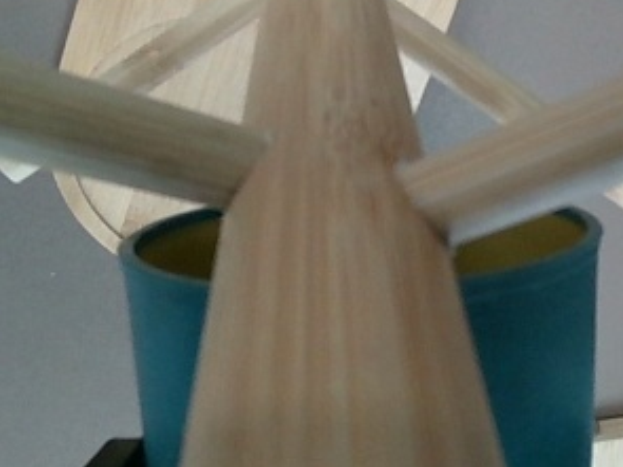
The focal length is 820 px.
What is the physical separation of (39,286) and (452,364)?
0.360m

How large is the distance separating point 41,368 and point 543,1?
29.3 centimetres

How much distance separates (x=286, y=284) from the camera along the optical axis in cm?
7.0

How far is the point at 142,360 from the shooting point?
12.1 cm

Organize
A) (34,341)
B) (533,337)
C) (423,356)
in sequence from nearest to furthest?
(423,356)
(533,337)
(34,341)

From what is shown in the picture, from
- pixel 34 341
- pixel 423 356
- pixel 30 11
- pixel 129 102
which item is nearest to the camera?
pixel 423 356

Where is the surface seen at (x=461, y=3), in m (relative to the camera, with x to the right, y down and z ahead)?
(0.061, -0.093, 0.321)

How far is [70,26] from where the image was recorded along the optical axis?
0.321 metres

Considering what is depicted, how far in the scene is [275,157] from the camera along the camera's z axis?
0.090 metres

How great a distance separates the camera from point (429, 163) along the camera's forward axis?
83mm

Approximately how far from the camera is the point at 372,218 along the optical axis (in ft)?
0.252

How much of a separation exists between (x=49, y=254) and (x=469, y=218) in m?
0.334

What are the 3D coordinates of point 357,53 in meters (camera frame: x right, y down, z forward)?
(0.007, -0.025, 0.112)

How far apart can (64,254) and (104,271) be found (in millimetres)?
19

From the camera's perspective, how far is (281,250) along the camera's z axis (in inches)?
2.93

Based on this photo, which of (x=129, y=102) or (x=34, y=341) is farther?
(x=34, y=341)

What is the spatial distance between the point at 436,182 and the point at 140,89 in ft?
0.438

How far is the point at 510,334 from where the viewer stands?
103 millimetres

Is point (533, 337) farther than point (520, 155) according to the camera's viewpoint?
Yes

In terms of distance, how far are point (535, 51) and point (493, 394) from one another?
0.846ft

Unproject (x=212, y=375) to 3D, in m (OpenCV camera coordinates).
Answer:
(-0.007, 0.011, 0.067)

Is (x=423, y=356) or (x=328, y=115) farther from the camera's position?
(x=328, y=115)

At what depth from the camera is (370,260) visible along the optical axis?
0.071 meters
